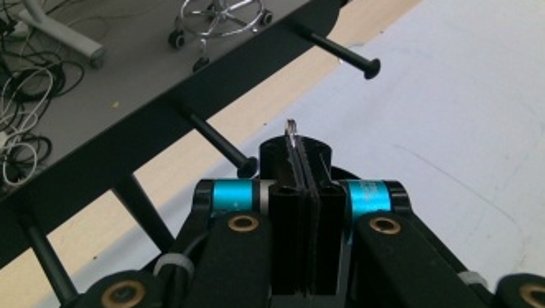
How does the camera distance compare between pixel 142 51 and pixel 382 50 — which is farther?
pixel 142 51

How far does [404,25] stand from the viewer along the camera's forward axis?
452mm

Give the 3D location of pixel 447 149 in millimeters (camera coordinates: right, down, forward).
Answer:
(166, -5, 347)

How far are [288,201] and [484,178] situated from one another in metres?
0.311

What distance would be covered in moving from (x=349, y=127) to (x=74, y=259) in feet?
0.926

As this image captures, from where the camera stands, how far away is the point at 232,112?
0.391 m

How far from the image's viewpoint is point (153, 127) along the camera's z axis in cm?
13.5

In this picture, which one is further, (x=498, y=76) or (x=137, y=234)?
(x=498, y=76)

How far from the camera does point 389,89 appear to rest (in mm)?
392

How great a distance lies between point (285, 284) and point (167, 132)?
8.2cm

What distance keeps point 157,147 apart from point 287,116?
24.4cm

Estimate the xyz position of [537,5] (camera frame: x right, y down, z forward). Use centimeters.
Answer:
(33.8, -19.0, 46.6)

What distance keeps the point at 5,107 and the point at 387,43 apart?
1422 mm

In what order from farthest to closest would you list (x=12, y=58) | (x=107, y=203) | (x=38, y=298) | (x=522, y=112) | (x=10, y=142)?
(x=12, y=58) > (x=10, y=142) > (x=522, y=112) > (x=107, y=203) > (x=38, y=298)

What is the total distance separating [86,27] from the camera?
155.6 centimetres

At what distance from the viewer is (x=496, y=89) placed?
0.388 metres

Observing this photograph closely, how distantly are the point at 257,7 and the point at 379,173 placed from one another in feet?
4.374

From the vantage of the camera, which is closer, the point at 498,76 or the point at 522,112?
the point at 522,112

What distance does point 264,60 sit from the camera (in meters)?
0.156

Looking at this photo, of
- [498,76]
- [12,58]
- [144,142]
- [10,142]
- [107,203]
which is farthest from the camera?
[12,58]

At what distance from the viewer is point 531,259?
0.942 ft

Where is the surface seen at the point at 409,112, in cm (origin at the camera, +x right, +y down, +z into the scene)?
(14.0, -4.2, 37.3)

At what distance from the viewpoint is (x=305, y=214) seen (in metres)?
0.080
